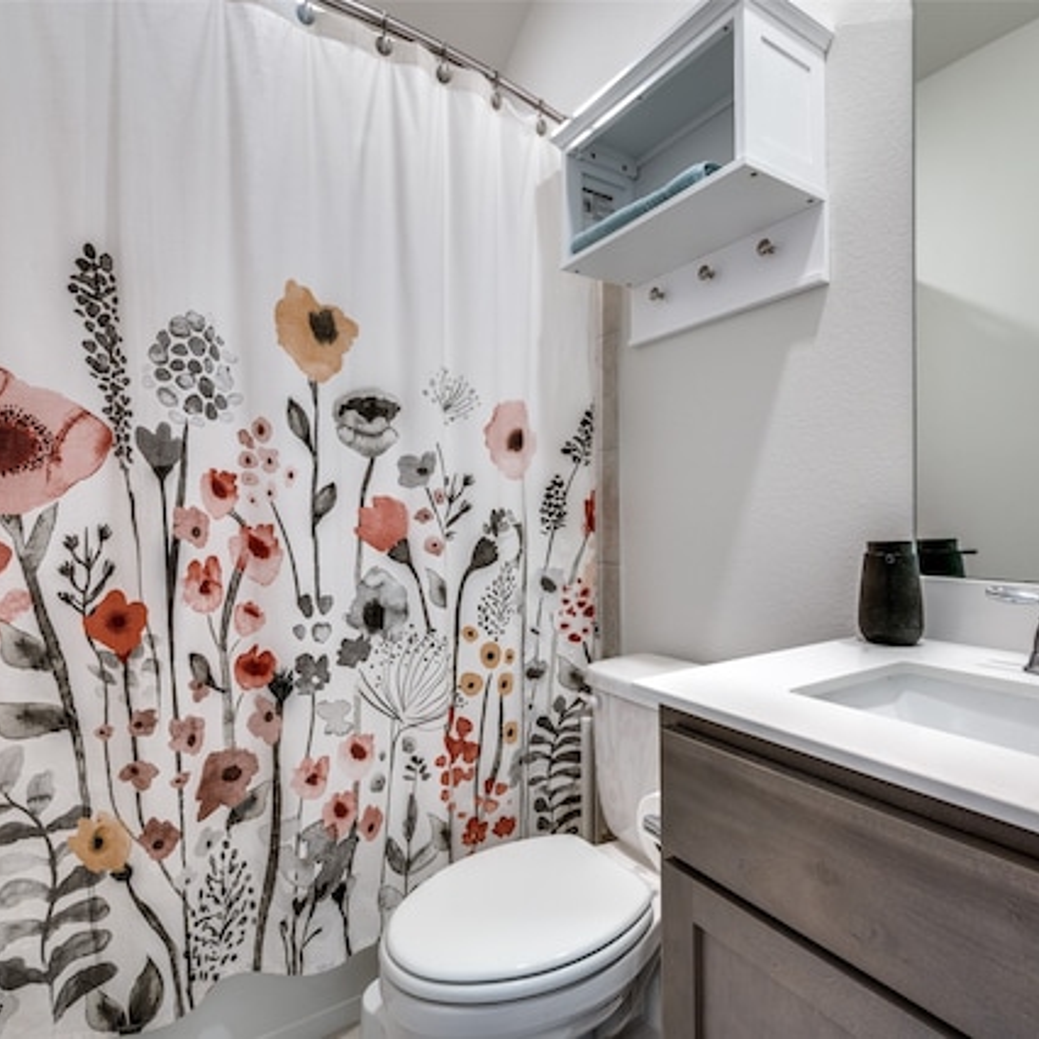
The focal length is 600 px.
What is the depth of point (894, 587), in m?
0.893
